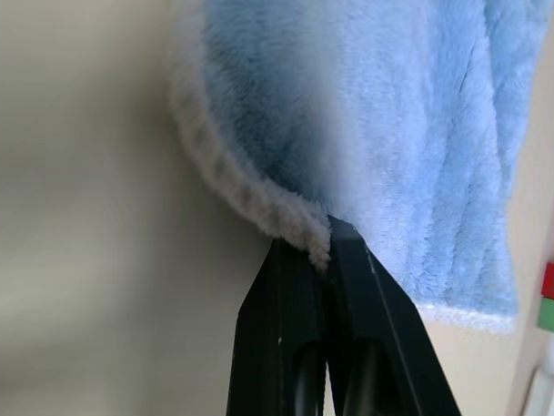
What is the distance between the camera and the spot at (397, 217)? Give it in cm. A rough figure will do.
12
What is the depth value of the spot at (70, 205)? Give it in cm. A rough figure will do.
6
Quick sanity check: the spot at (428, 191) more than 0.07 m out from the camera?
yep
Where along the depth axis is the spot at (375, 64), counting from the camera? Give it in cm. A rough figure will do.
10
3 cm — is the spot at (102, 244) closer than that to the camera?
nope
